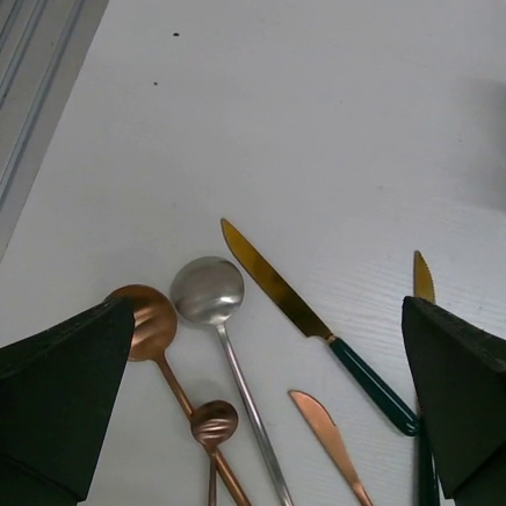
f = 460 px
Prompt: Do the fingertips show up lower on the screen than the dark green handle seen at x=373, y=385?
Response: No.

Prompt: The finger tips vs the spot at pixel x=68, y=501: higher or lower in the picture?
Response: Higher.

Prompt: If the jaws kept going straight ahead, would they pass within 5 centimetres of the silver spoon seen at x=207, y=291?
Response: No

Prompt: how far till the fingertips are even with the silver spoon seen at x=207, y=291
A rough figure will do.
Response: Approximately 9 centimetres.

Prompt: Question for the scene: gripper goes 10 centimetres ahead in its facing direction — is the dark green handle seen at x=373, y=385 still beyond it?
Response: No

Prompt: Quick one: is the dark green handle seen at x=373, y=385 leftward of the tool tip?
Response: No

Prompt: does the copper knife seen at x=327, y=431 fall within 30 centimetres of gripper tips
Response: Yes

